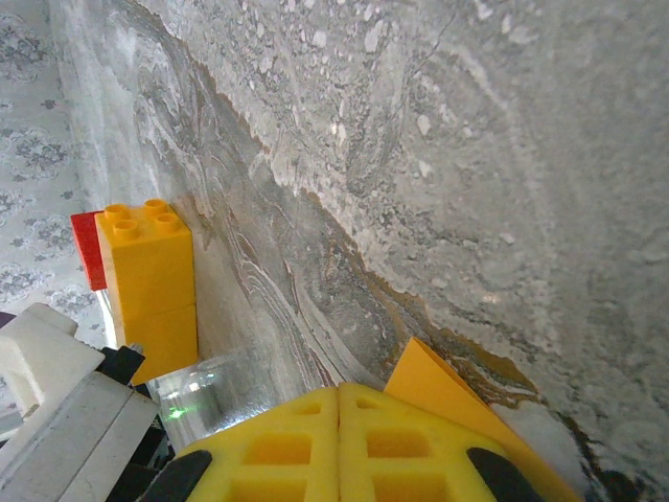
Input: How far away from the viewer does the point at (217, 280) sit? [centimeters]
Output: About 16.0 cm
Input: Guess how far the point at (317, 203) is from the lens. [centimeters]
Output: About 9.3 cm
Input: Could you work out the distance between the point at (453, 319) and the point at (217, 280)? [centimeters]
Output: About 11.3 cm
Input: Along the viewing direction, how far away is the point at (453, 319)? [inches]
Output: About 2.7 in
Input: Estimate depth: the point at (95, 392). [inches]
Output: About 4.4 in
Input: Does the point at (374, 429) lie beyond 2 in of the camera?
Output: Yes
